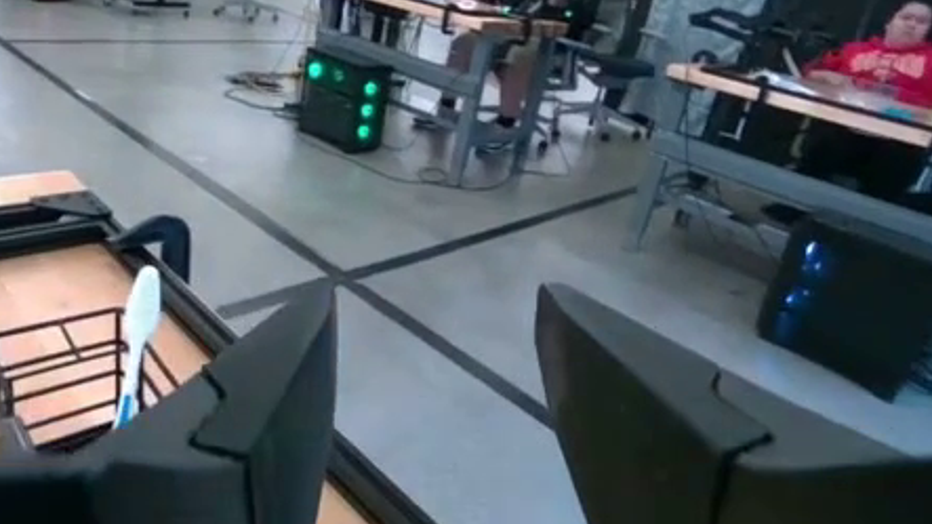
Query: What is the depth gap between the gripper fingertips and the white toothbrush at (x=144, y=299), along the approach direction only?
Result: 16.4 centimeters
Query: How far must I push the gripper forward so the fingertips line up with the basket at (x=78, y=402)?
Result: 28.6 centimeters
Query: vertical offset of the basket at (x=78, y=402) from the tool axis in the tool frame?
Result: Down 23.8 centimeters
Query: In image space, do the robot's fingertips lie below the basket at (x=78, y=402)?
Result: No
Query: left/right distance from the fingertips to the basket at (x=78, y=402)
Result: Left 21.7 centimeters
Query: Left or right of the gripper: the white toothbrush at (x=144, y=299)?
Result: Left
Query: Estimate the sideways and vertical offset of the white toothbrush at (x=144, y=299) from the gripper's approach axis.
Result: Left 11.4 centimeters and down 9.0 centimeters
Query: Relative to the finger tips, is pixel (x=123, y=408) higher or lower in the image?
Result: Lower
